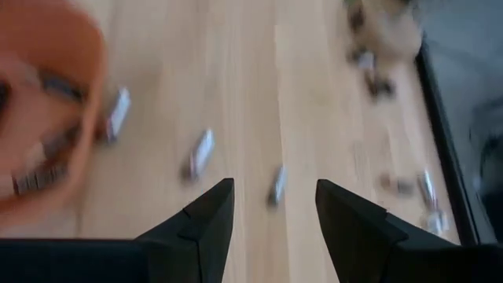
the silvery battery located at (200,156) sideways correction: left by 0.063 m
